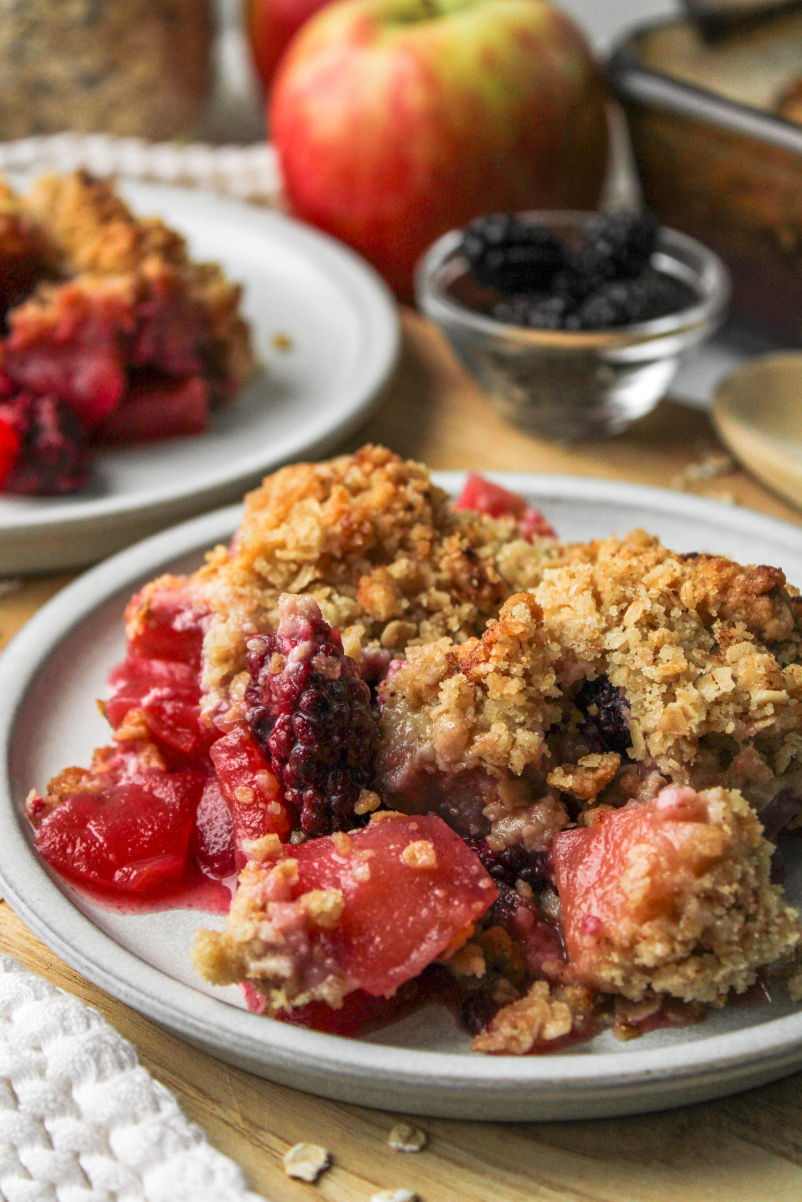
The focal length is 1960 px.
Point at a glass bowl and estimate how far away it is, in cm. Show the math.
Location: (569, 358)
Edge pixels: (419, 308), (708, 337)
Size in the image = sqrt((708 - 419)^2 + (337 - 308)^2) = 290 px
Physical size ≈ 6.8 cm
Distance from the camera = focal length * physical size / size in the image = 1960 * 6.8 / 290 = 46.0 cm
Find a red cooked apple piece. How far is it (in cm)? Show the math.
Location: (348, 912)
Edge pixels: (196, 963), (480, 867)
Size in the image = sqrt((480 - 196)^2 + (963 - 867)^2) = 300 px
Physical size ≈ 4.2 cm
Distance from the camera = focal length * physical size / size in the image = 1960 * 4.2 / 300 = 27.4 cm
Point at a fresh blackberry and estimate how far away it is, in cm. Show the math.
Location: (310, 717)
Edge pixels: (286, 594), (337, 829)
Size in the image = sqrt((337 - 286)^2 + (829 - 594)^2) = 240 px
Physical size ≈ 3.6 cm
Distance from the camera = focal length * physical size / size in the image = 1960 * 3.6 / 240 = 29.4 cm
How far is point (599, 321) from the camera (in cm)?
44.3
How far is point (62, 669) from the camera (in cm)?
35.0
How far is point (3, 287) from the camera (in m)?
0.463
